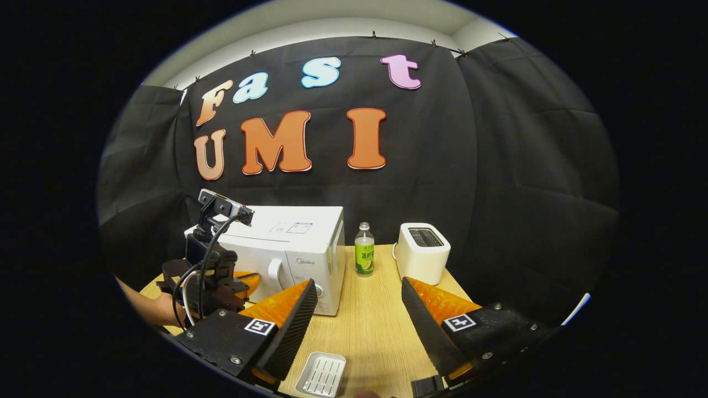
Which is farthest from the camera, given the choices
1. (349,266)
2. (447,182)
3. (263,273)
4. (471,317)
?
(447,182)

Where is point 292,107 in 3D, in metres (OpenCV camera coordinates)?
(-0.283, -0.493, 0.656)

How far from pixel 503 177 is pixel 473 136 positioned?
0.888ft

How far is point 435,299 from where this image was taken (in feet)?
0.326

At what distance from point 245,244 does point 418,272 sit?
442 millimetres

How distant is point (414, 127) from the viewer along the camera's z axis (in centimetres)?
67.0

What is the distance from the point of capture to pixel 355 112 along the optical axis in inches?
25.95

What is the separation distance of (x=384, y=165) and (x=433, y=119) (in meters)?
0.341

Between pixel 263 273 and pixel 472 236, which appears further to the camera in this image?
pixel 472 236

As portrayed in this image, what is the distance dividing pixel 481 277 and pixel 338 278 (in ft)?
2.451

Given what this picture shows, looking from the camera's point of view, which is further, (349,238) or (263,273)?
(349,238)

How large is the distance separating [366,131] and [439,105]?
38.9 cm

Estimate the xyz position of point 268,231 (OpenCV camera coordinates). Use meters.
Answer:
(-0.192, 0.072, 0.357)

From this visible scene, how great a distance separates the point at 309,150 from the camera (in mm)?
712

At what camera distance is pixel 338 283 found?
1.332 ft

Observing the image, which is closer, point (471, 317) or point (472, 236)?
point (471, 317)

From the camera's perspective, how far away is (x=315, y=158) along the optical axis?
72.0cm

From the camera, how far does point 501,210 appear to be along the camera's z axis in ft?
1.896

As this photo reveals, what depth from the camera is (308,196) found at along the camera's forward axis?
0.767 meters

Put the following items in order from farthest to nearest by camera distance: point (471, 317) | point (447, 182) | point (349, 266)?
point (447, 182) → point (349, 266) → point (471, 317)

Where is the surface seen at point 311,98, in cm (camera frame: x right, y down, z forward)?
(-19.3, -53.4, 64.3)

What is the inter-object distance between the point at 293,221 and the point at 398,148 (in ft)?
1.766

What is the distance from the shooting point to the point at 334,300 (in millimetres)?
352
